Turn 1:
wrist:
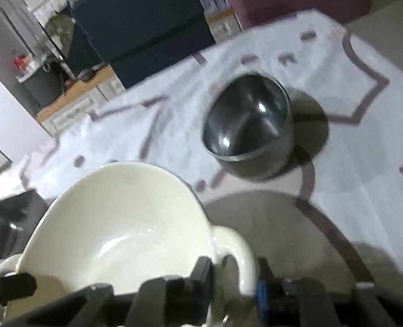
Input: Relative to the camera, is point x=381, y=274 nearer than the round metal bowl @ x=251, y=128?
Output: Yes
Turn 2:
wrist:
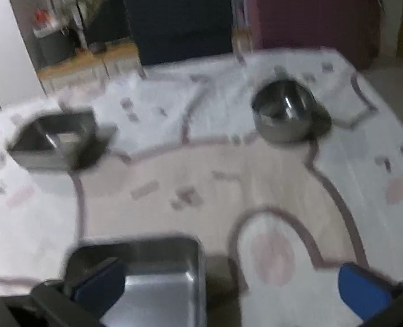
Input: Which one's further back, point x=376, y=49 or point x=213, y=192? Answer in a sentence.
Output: Of point x=376, y=49 and point x=213, y=192, the one farther from the camera is point x=376, y=49.
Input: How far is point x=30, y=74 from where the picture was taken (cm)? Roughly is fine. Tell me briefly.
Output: Looking through the camera, point x=30, y=74 is about 209 centimeters away.
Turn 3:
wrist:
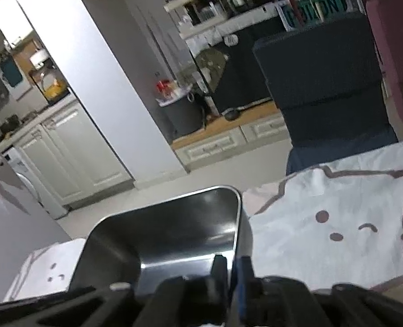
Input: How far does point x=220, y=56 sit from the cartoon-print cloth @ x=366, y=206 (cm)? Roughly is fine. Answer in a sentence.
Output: The distance from the cartoon-print cloth @ x=366, y=206 to point x=220, y=56 is 174 centimeters.
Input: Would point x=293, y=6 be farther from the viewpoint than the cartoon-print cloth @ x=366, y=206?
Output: Yes
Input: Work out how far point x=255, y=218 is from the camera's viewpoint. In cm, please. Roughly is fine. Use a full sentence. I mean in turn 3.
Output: The distance from the camera to point x=255, y=218 comes out to 51 centimeters.
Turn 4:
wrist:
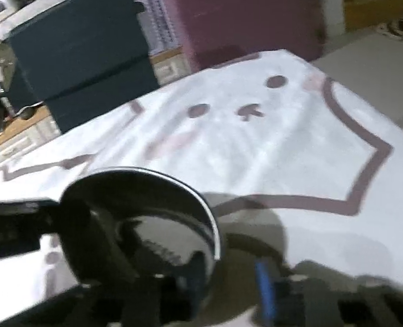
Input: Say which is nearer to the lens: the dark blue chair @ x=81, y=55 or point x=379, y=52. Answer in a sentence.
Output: Checking the dark blue chair @ x=81, y=55 against point x=379, y=52, the one with less depth is the dark blue chair @ x=81, y=55.
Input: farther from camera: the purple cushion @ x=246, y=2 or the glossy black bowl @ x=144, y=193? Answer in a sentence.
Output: Measured from the camera, the farther of the purple cushion @ x=246, y=2 and the glossy black bowl @ x=144, y=193 is the purple cushion.
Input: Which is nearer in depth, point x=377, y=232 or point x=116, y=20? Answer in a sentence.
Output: Of point x=377, y=232 and point x=116, y=20, the one in front from the camera's view is point x=377, y=232.
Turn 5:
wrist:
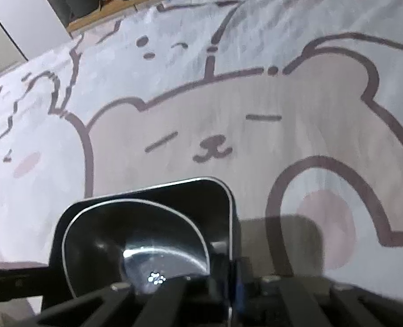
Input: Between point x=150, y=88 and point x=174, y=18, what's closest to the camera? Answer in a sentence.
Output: Of point x=150, y=88 and point x=174, y=18, nearest the camera position is point x=150, y=88.
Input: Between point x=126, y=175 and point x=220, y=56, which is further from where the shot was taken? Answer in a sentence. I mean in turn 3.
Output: Between point x=126, y=175 and point x=220, y=56, the one that lies farther from the camera is point x=126, y=175.
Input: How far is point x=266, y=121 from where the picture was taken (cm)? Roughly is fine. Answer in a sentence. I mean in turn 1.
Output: Seen from the camera, point x=266, y=121 lies at a depth of 34 centimeters.
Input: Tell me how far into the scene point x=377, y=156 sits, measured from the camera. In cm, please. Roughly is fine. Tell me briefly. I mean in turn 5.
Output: Point x=377, y=156 is at a depth of 24 centimeters.
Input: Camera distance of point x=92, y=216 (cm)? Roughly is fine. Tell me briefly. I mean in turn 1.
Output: The camera sees point x=92, y=216 at a depth of 22 centimeters.
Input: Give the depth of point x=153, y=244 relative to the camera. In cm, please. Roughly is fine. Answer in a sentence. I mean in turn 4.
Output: From the look of it, point x=153, y=244 is 20 centimeters from the camera.
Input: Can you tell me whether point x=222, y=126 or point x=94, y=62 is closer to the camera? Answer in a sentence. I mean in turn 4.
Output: Comparing how far point x=222, y=126 and point x=94, y=62 are from the camera, the nearer is point x=222, y=126.
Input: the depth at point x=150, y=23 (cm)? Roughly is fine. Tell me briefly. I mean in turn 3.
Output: The camera is separated from point x=150, y=23 by 227 centimeters.
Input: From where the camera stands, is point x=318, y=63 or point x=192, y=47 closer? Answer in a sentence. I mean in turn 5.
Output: Comparing point x=318, y=63 and point x=192, y=47, the smaller distance from the camera belongs to point x=318, y=63.
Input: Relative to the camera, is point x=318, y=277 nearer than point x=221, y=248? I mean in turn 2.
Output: Yes
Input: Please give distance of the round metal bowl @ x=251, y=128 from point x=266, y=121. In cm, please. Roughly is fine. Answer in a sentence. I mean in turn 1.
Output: Measured in 3D, the distance from the round metal bowl @ x=251, y=128 to point x=266, y=121 is 2 centimeters.
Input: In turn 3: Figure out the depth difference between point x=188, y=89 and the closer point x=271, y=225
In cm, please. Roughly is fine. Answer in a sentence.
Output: Behind point x=271, y=225, at a greater camera distance, sits point x=188, y=89, by 170 centimeters.
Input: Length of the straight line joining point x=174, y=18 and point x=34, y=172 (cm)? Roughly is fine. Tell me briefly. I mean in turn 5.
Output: The Euclidean distance from point x=174, y=18 to point x=34, y=172 measures 30 centimeters.
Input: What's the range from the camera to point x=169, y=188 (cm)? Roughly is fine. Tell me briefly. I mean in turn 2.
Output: The distance between the lens and point x=169, y=188 is 40 centimeters.
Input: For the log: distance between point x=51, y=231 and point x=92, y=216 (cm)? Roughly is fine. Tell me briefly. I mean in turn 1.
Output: Between point x=51, y=231 and point x=92, y=216, the distance is 3 centimeters.
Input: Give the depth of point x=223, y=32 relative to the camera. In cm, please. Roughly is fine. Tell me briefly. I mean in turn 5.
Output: Point x=223, y=32 sits 40 centimeters from the camera.
